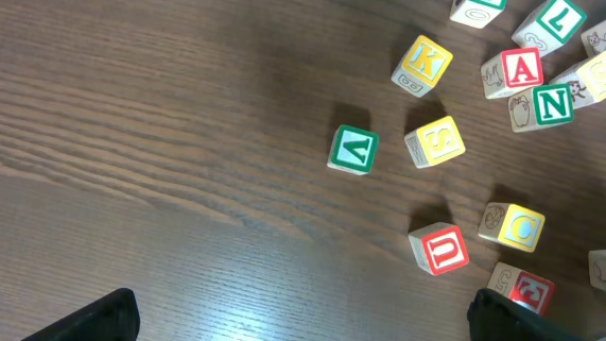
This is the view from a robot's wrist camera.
(1) What vertical offset, in the gripper frame, lies between the yellow block at 427,61 and the gripper's approach axis, in millimetres? Leave out the unit. Count down as positive.
Solution: -44
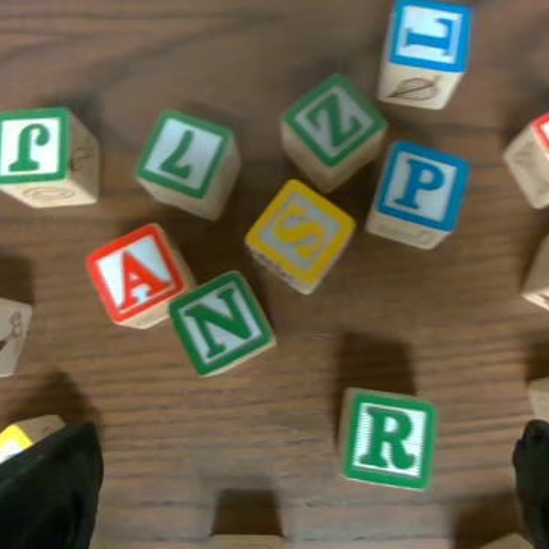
(2) What vertical offset, in the gripper frame, lies between the blue-bordered cube at 417,203 and the gripper's approach axis, in millimetres? Leave out the unit. Positive means down.
Solution: -15
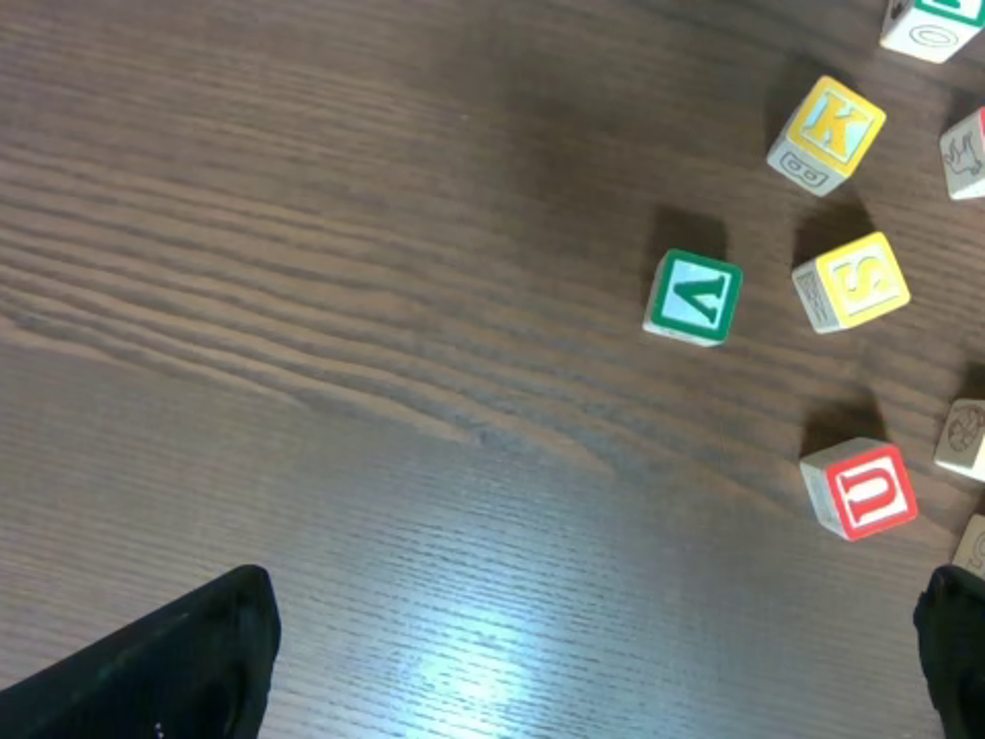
(3) What vertical offset, in the gripper frame, lies between the yellow block at 836,126 and the gripper's approach axis, in millimetres? Leave out the unit. Positive means down.
Solution: -44
